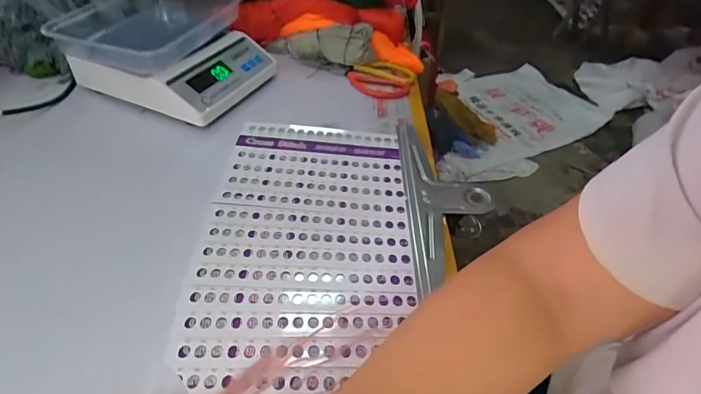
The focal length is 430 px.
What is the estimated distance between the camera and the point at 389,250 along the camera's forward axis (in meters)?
0.455

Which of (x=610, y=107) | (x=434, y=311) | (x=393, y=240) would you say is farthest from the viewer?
(x=610, y=107)

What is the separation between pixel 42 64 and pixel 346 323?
24.25 inches

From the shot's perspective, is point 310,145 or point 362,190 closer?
point 362,190

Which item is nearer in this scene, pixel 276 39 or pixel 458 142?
pixel 276 39

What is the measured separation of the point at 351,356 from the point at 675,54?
218.1cm

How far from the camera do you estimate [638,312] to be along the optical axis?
259 mm

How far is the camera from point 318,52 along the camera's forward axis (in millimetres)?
732

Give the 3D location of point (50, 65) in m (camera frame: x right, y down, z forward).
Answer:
(-0.454, -0.198, 0.656)

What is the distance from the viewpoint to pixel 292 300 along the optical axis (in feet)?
1.331

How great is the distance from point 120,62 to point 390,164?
14.53 inches

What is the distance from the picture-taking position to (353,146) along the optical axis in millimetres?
583

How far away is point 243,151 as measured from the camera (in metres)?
0.565

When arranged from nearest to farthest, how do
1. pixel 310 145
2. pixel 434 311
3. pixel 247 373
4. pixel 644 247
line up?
pixel 644 247, pixel 434 311, pixel 247 373, pixel 310 145

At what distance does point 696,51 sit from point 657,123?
1.857 ft

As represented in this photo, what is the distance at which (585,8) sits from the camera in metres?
2.201

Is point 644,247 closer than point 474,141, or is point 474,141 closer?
point 644,247

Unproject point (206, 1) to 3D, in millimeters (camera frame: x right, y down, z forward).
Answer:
(-237, -322, 713)

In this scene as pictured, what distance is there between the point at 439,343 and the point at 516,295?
0.191 feet

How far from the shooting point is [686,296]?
0.231m

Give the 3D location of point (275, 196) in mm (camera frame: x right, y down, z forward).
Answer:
(-87, 0, 503)

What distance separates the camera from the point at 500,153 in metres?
1.541

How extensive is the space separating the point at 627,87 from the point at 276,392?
6.517ft
